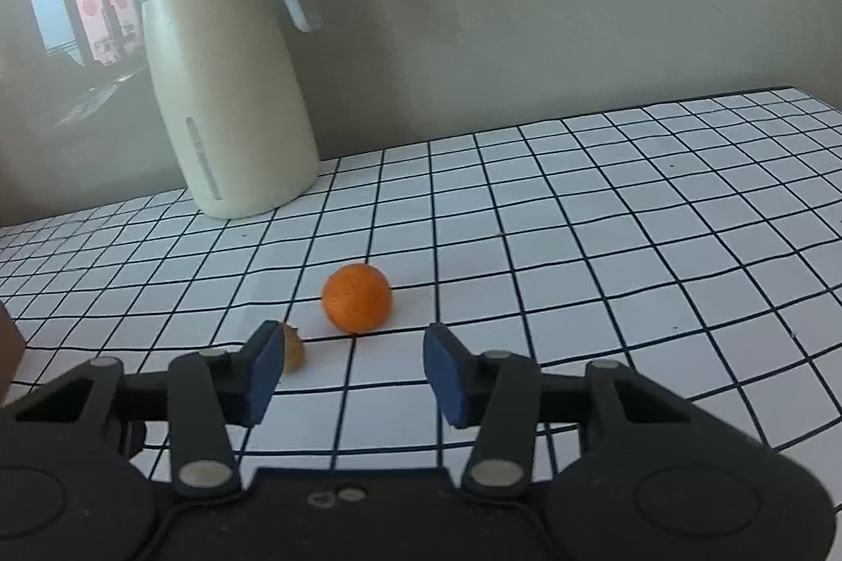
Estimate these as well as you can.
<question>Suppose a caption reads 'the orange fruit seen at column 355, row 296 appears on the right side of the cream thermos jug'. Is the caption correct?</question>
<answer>yes</answer>
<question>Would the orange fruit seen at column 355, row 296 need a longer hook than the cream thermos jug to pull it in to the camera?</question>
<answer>no</answer>
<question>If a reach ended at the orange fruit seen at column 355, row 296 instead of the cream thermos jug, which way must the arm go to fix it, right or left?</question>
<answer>left</answer>
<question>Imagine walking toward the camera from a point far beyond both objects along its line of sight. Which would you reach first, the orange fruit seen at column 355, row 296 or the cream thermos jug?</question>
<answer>the cream thermos jug</answer>
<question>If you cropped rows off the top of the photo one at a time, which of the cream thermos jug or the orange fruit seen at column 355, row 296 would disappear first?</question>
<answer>the cream thermos jug</answer>
